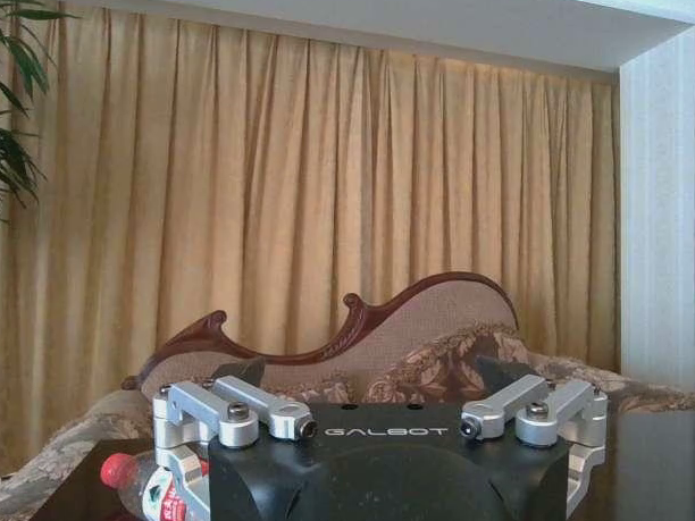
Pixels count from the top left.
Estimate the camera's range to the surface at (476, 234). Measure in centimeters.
About 265.8 centimeters from the camera.

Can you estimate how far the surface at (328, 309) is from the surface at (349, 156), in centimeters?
About 84.1 centimeters, straight-line.

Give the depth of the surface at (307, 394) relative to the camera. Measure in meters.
Approximately 1.624 meters.

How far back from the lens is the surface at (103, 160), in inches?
Somewhere near 85.5 inches.

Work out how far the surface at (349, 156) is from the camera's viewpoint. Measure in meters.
About 2.452 meters from the camera.

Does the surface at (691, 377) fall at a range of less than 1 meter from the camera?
Nope

